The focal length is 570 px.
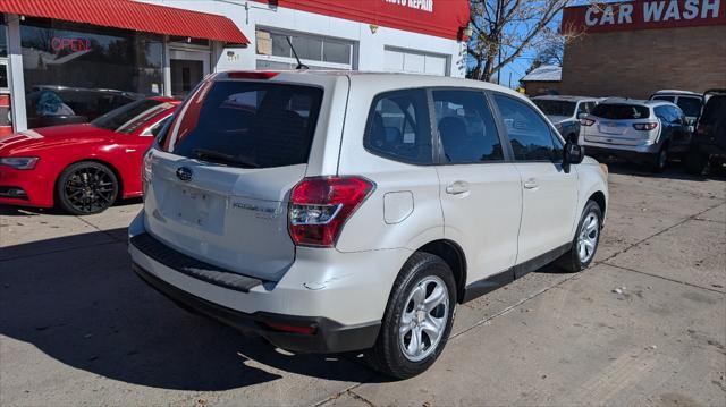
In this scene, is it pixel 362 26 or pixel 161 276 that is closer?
pixel 161 276

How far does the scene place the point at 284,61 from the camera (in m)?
13.9

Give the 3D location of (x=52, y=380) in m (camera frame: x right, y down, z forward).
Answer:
(-1.80, 1.03, 3.33)

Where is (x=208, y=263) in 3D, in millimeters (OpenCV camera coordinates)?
(-865, 336, 3207)

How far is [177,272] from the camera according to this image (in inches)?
128

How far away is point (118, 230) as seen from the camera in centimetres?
641

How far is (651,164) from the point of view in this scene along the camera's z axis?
1314cm

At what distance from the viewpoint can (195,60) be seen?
1251 cm

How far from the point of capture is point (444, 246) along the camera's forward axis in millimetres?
3574

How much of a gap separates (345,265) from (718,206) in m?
9.01

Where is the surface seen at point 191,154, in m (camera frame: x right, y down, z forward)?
(-1.02, -0.29, 3.42)

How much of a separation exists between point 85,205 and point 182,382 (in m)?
4.54

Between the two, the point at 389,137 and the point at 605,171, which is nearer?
the point at 389,137

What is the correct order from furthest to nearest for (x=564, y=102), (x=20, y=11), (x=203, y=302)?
(x=564, y=102) → (x=20, y=11) → (x=203, y=302)

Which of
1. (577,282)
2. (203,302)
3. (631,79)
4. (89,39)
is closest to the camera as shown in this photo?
(203,302)

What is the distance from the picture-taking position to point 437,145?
11.6 ft

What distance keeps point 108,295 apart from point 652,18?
25404 millimetres

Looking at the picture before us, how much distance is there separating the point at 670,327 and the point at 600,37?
24.3 meters

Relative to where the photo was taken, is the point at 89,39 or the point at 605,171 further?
the point at 89,39

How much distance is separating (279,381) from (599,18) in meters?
26.2

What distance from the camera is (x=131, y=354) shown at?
3660 millimetres

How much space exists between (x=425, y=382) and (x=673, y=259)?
4221 millimetres

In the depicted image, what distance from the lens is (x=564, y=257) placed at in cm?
552
